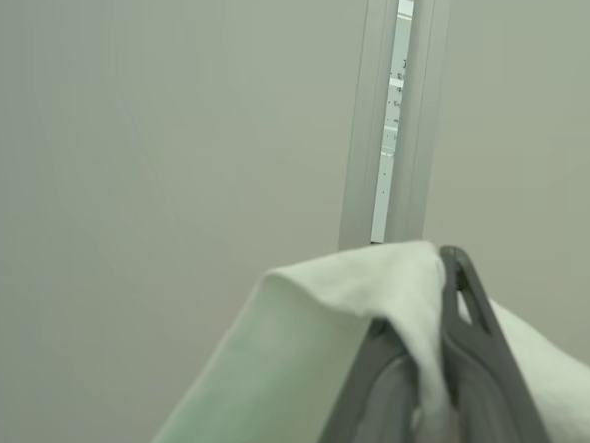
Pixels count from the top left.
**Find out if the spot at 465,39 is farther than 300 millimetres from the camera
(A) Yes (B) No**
(A)

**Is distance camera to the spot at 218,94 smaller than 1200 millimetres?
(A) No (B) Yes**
(B)

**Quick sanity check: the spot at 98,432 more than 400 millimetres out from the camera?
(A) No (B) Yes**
(B)

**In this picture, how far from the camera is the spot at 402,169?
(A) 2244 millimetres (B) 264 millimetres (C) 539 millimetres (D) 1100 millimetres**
(C)

